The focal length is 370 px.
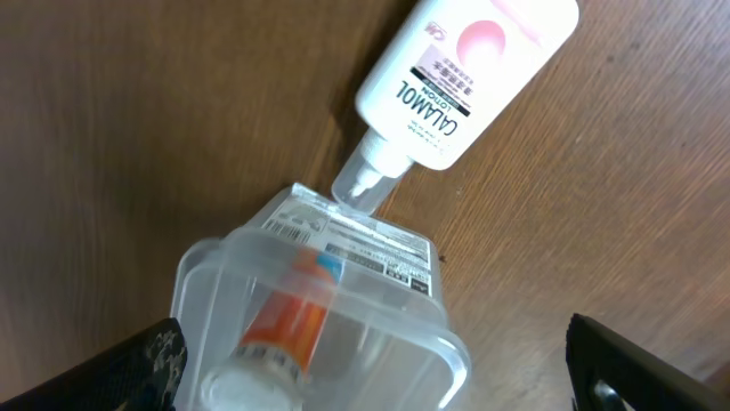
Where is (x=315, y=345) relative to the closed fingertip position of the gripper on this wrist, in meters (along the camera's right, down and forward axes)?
(-0.019, 0.023, 0.056)

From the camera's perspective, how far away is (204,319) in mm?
168

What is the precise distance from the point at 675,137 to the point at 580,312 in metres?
0.12

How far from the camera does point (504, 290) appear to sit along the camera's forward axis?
25.2 centimetres

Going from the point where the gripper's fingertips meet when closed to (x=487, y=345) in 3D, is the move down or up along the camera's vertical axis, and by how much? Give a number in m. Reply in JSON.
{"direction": "down", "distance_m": 0.071}

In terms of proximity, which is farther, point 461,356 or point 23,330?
point 23,330

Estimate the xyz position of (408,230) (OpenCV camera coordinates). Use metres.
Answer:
(0.031, 0.017, 0.243)

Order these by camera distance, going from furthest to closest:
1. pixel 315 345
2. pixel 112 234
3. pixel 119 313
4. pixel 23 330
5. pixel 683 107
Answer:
pixel 23 330
pixel 119 313
pixel 112 234
pixel 683 107
pixel 315 345

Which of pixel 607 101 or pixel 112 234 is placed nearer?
pixel 607 101

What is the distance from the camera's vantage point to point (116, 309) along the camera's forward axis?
0.33 m

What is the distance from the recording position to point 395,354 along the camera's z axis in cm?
15.6

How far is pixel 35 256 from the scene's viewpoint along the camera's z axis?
0.32m

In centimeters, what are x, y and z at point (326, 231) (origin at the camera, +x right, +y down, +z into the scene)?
(-1.9, 1.5, 20.4)

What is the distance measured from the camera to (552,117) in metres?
0.20

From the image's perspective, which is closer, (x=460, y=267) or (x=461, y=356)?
(x=461, y=356)

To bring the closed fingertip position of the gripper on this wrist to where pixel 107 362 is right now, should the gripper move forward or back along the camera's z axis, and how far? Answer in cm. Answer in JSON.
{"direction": "back", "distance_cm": 2.5}

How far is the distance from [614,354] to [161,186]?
0.27 metres

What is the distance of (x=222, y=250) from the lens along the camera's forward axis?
157mm

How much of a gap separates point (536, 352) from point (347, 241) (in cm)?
17.5

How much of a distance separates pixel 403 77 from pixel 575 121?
0.10 meters

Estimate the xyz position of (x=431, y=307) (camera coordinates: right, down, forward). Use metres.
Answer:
(0.034, 0.051, 0.182)

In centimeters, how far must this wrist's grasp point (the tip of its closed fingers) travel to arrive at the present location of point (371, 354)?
6.9

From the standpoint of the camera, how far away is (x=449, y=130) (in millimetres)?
181

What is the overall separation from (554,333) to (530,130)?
0.15 meters

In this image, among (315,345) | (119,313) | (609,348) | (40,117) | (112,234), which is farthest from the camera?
(119,313)

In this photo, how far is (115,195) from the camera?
0.889ft

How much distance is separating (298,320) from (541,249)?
6.45 inches
